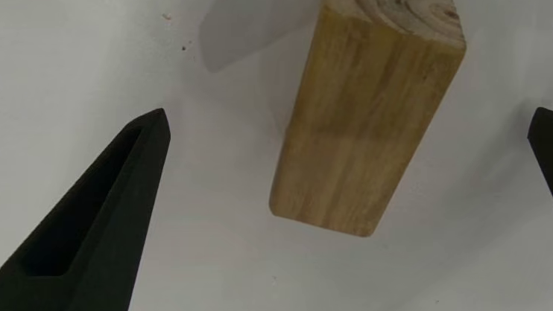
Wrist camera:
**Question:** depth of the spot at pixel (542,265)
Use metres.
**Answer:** Around 0.171 m

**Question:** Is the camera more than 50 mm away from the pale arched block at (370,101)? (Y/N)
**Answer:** Y

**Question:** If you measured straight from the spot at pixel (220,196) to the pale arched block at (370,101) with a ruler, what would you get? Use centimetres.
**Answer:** Around 8.8 cm

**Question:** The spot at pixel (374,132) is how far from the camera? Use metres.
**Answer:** Around 0.105 m

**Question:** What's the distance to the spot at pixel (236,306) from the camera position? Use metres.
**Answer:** Around 0.221 m

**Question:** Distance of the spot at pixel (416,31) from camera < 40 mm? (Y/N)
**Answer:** N

